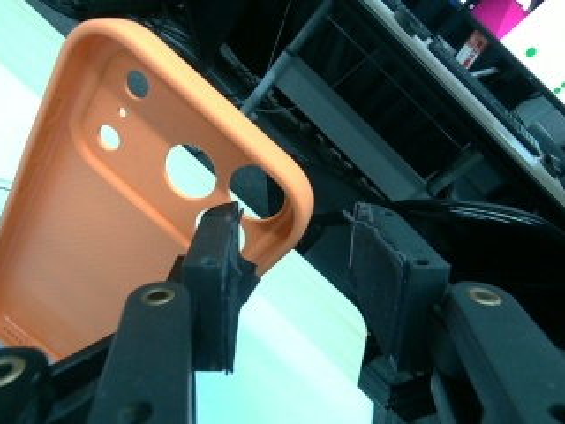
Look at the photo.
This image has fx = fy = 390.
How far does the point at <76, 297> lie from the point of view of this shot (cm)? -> 13.4cm.
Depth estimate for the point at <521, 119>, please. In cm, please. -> Maybe 134.6cm.
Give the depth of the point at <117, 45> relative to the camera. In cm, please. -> Approximately 7.9cm.
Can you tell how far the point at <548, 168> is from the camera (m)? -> 1.076m.
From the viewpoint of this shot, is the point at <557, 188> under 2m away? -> yes
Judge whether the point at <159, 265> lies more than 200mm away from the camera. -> no
